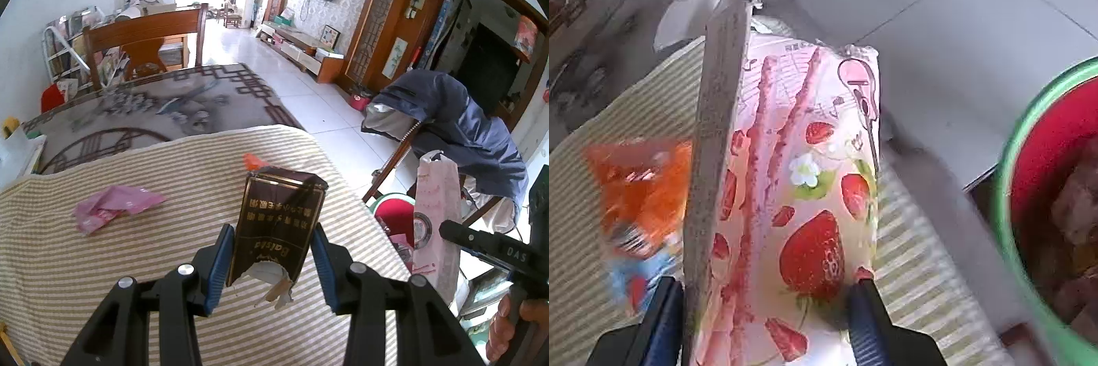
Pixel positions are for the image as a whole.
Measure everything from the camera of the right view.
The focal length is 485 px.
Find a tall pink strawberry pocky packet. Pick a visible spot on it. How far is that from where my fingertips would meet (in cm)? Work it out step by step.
Where the fingertips would meet: at (767, 307), depth: about 12.9 cm
Tall pink strawberry pocky packet: at (796, 242), depth: about 11.7 cm
Forward = object depth - fingertip depth = 11.7 - 12.9 = -1.2 cm
Right of the fingertips: about 0.7 cm
Down from the fingertips: about -2.0 cm
Distance = sqrt(forward^2 + right^2 + down^2) = sqrt((-1.2)^2 + 0.7^2 + (-2.0)^2) = 2.4 cm
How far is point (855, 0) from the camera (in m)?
1.495
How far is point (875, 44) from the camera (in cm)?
136.2
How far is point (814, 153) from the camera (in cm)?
12.5
